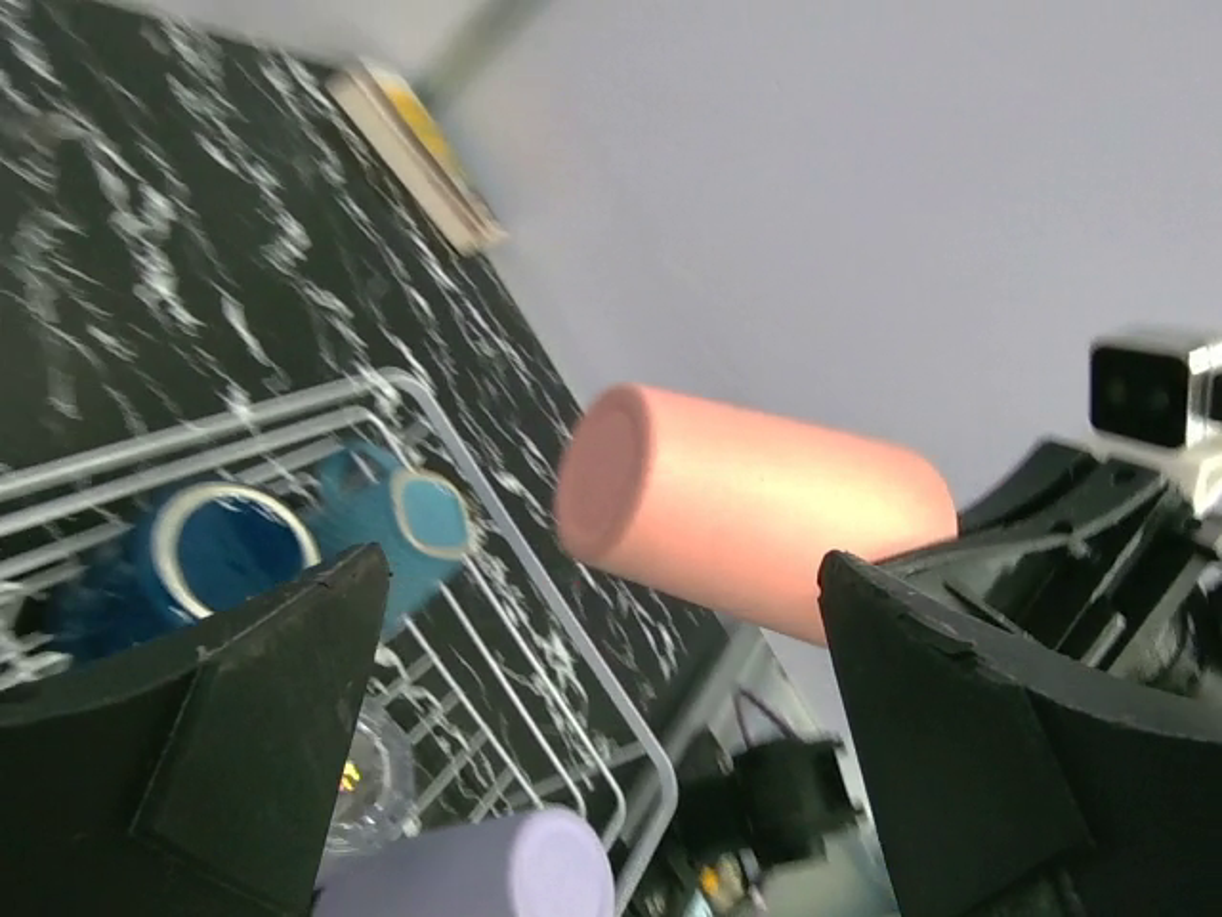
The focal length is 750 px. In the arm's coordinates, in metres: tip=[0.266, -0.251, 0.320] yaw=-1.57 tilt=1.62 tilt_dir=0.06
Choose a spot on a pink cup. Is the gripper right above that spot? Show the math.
Pink cup: pixel (755, 507)
Spot straight below the gripper: (28, 879)
Offset right in the image: about 0.074 m
Offset up in the image: about 0.066 m
Image right, in the arm's axes = (cos(yaw), sin(yaw)) = (cos(-1.57), sin(-1.57)) = (0.001, -1.000)
Image up, in the arm's axes = (-sin(yaw), cos(yaw)) = (1.000, 0.001)
Move = offset right * image right + offset up * image up = 0.074 * (0.001, -1.000) + 0.066 * (1.000, 0.001) = (0.066, -0.074) m
New position = tip + move = (0.266, -0.251) + (0.066, -0.074) = (0.332, -0.325) m
Distance to move = sqrt(0.066^2 + (-0.074)^2) = 0.099 m
Lined up (within 0.02 m)? 0.099 >= 0.02, so no
